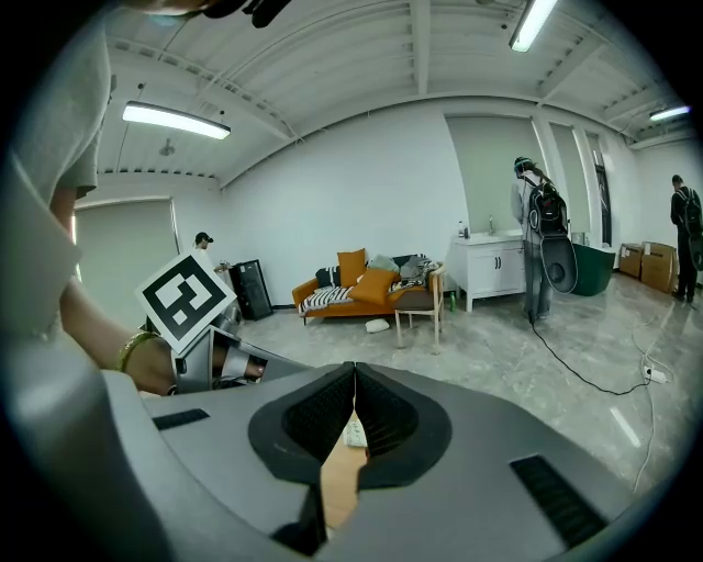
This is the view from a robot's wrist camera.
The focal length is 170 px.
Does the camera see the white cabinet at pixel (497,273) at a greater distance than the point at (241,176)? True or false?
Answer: False
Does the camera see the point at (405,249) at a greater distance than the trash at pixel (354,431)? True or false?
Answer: True
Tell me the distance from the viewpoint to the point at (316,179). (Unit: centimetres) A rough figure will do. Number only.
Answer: 213
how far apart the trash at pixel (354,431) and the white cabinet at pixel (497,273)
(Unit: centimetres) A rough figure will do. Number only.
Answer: 191
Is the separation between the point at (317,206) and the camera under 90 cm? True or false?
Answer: False
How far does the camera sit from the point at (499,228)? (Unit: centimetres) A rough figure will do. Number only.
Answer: 165
